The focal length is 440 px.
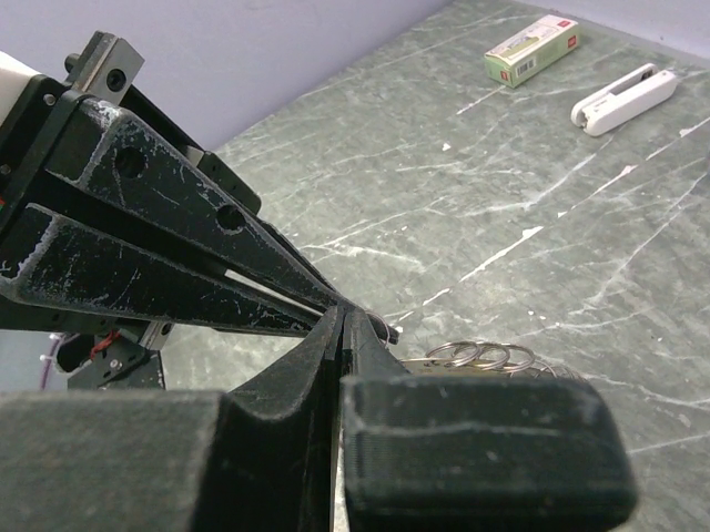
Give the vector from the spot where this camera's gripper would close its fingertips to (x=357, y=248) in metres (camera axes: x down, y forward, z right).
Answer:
(-0.033, 0.357, -0.003)

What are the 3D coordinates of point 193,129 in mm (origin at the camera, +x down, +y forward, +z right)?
(-231, 748, -292)

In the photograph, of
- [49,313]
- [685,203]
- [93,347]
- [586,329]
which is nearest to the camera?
[49,313]

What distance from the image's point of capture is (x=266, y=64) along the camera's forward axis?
0.738m

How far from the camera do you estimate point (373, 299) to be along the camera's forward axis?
0.456 metres

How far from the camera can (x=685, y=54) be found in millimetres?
512

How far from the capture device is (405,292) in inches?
17.61

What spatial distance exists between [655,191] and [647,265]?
3.48 inches

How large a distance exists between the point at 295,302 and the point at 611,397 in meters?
0.290

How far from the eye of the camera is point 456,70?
65.0 centimetres

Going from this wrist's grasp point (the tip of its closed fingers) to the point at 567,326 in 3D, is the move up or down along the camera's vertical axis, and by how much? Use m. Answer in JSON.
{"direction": "down", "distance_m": 0.037}

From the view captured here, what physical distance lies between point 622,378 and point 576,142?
275 millimetres

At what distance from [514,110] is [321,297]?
49.9 cm

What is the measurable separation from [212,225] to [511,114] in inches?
20.32

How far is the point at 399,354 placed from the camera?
1.342 feet

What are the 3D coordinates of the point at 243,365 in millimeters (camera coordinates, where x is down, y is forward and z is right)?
(109, 465, -128)

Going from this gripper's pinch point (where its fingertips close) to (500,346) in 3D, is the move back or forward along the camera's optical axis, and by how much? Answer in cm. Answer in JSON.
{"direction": "forward", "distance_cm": 22.1}

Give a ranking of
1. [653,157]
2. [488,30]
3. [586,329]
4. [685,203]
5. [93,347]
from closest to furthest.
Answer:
1. [586,329]
2. [685,203]
3. [653,157]
4. [93,347]
5. [488,30]

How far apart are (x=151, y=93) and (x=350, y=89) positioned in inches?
12.49

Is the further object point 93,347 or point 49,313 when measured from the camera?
point 93,347

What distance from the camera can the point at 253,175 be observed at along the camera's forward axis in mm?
672

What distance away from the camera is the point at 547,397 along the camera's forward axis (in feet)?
0.113

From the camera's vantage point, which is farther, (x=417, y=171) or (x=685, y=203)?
(x=417, y=171)

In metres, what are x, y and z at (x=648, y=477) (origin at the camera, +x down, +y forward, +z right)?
(0.145, 0.291, 0.192)

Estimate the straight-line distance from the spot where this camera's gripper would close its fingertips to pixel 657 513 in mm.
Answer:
274

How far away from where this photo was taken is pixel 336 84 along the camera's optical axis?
0.750m

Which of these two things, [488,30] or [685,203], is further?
[488,30]
